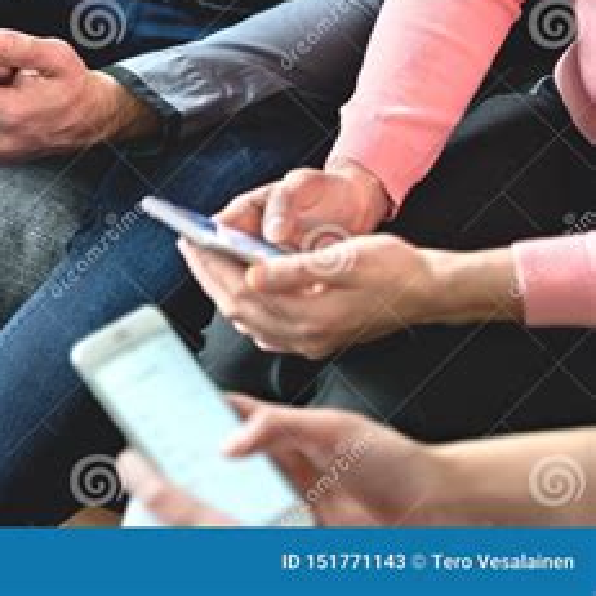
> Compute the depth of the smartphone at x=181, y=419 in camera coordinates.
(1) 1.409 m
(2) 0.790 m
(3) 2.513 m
1
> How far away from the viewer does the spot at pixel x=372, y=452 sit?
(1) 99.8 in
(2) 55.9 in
2
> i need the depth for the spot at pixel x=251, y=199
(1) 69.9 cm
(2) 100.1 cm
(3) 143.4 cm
3
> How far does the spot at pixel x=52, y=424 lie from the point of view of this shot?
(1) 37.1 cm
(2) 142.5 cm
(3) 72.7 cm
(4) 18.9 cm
2
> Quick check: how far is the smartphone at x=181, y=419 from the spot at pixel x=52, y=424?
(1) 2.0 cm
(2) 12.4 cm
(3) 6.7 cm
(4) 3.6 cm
3
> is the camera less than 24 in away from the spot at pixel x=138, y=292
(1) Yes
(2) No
2
